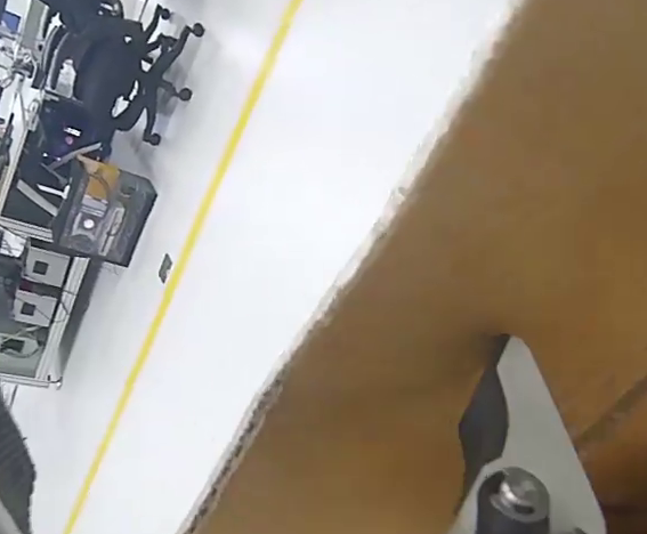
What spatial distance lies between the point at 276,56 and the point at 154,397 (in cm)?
147.3

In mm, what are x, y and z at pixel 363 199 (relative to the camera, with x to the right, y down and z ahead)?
(105, -181, 1533)

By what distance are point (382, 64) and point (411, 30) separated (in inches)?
4.34

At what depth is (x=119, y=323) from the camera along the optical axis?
2819 mm

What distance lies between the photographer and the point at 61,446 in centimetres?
317.2

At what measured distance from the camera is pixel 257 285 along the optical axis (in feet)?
6.049

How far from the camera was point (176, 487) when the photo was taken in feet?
6.335

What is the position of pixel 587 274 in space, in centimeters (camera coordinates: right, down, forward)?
(5.7, 0.2, 12.8)

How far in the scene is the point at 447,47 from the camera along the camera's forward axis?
1439 millimetres

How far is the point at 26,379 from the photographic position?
3365 millimetres

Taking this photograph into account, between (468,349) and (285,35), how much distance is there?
2204 mm

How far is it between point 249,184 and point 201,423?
2.959ft

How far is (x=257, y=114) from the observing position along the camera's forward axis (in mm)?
2151

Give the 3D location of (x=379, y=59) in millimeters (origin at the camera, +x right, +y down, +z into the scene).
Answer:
(154, -583, 1639)

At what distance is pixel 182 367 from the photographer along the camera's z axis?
2124 millimetres

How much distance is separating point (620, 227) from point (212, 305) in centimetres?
199.6

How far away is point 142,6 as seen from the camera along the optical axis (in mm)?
3843

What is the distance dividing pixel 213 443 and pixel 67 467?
1.730 metres
